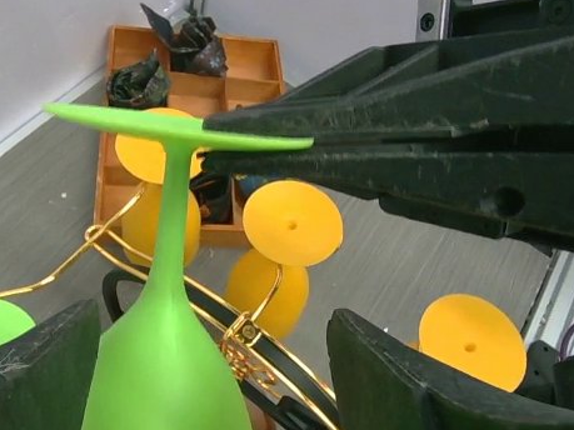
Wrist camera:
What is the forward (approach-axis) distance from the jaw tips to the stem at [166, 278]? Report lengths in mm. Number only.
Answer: 6
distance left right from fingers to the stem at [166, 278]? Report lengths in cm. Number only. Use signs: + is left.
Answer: 1.3
